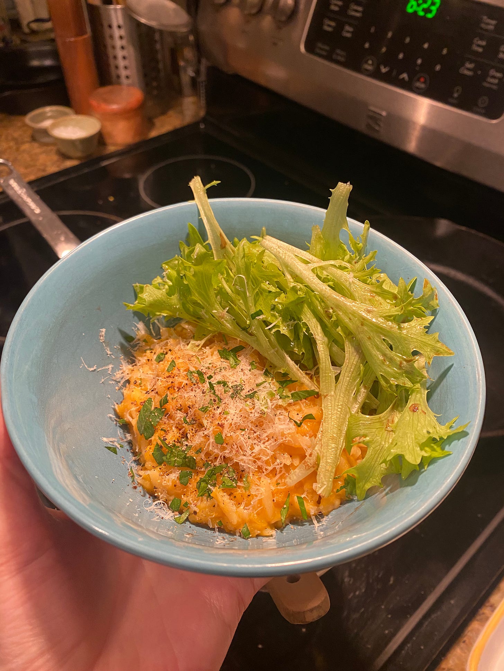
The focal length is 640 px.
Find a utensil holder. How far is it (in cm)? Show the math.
Position in the image: (115, 45)
Endpoints: (103, 5), (128, 85)
Size in pixels = sqrt((128 - 103)^2 + (85 - 5)^2) = 84 px
Real size: about 11.8 cm
Distance = focal length * real size / size in pixels = 640 * 11.8 / 84 = 89.9 cm
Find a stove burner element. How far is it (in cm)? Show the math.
Position in the image: (185, 169)
Endpoints: (138, 185), (252, 174)
Size in pixels = sqrt((252 - 138)^2 + (185 - 174)^2) = 115 px
Real size: about 15.3 cm
Distance = focal length * real size / size in pixels = 640 * 15.3 / 115 = 85.1 cm
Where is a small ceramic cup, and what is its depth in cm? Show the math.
Position in the image: (76, 135)
Endpoints: (49, 134), (98, 136)
Size in pixels = sqrt((98 - 49)^2 + (136 - 134)^2) = 49 px
Real size: about 7.0 cm
Distance = focal length * real size / size in pixels = 640 * 7.0 / 49 = 91.4 cm
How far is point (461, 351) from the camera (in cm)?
50.0
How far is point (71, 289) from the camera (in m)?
0.55
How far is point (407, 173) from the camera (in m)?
0.78
